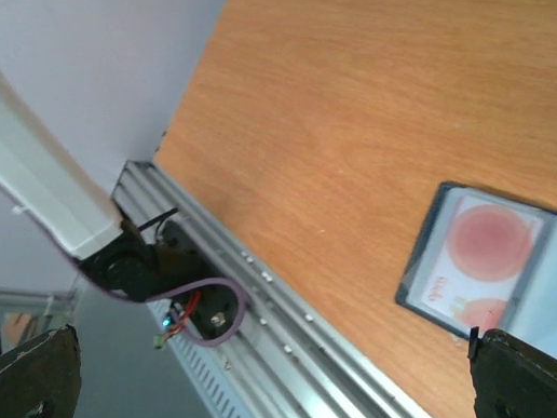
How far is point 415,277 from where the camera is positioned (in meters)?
0.328

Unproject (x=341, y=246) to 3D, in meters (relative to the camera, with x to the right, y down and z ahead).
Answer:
(0.058, 0.035, 0.394)

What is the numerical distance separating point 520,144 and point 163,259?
365 mm

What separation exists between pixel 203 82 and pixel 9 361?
0.606 meters

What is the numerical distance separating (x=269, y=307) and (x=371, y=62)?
26.9cm

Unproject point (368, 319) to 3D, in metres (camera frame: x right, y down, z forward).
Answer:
(0.076, 0.092, 0.359)

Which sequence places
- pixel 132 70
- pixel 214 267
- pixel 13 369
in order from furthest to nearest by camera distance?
pixel 132 70 > pixel 214 267 > pixel 13 369

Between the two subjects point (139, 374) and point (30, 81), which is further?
point (30, 81)

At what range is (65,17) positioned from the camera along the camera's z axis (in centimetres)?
60.0

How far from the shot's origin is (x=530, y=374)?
7.3 centimetres

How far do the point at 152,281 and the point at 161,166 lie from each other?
0.873 feet

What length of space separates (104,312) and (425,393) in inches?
21.37

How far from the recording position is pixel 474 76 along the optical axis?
340 mm

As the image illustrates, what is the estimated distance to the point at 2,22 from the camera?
0.562 metres

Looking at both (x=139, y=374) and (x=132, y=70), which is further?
(x=132, y=70)

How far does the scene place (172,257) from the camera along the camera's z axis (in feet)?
1.606

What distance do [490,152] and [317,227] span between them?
0.551 ft

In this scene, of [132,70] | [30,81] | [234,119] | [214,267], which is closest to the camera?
[214,267]

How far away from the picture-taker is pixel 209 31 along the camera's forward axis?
72.8cm

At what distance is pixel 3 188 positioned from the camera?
0.340 metres

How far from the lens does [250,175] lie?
0.509 m

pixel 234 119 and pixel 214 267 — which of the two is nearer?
pixel 214 267

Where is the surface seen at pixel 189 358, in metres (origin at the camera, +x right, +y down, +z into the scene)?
(-0.106, 0.178, 0.507)
